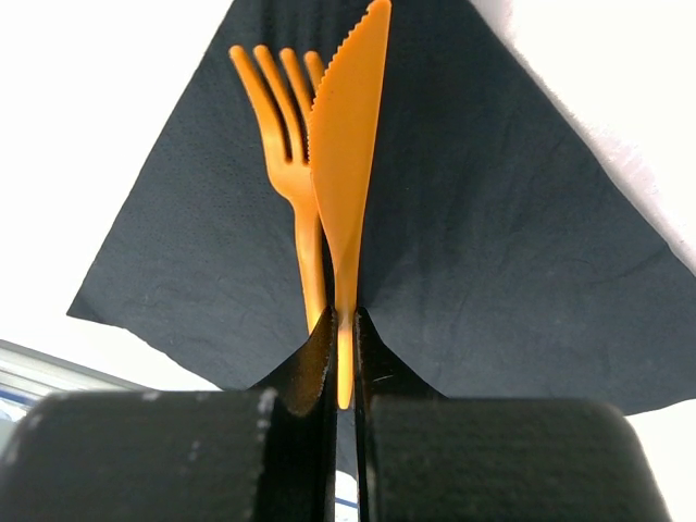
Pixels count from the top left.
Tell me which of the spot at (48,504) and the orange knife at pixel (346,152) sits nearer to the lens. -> spot at (48,504)
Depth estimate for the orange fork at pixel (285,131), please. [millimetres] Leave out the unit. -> 106
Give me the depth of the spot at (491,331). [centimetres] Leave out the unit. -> 14.8
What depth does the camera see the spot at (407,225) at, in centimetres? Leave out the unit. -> 12.1
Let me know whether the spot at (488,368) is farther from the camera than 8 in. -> No
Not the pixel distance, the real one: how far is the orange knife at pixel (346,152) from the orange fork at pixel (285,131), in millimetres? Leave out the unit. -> 18
